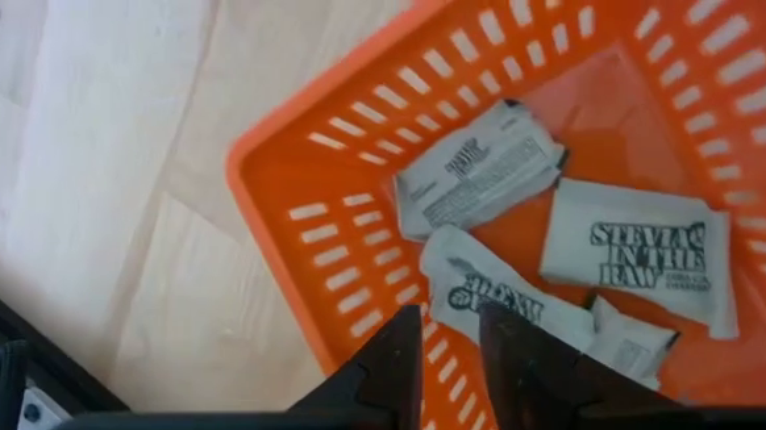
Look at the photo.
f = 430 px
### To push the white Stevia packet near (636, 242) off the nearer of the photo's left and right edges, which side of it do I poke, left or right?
left

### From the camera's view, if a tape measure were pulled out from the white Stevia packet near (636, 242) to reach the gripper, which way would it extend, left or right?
left

